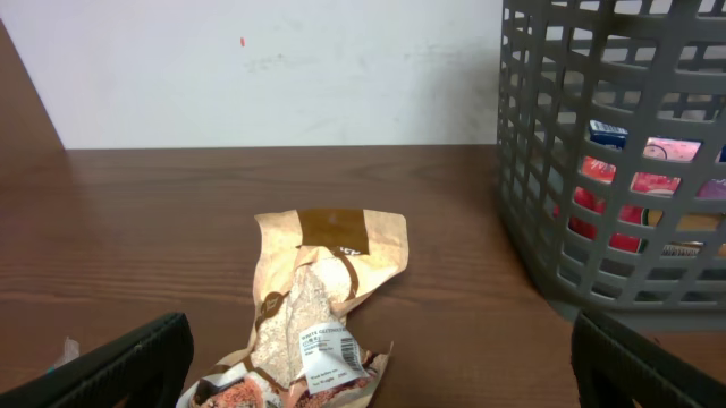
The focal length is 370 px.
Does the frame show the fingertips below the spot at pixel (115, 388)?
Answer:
No.
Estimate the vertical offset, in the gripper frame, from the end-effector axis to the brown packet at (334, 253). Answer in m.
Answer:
Shift 0.113 m down.
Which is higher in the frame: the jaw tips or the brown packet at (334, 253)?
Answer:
The brown packet at (334, 253) is higher in the frame.
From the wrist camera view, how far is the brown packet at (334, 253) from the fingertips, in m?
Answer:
That's about 0.238 m.
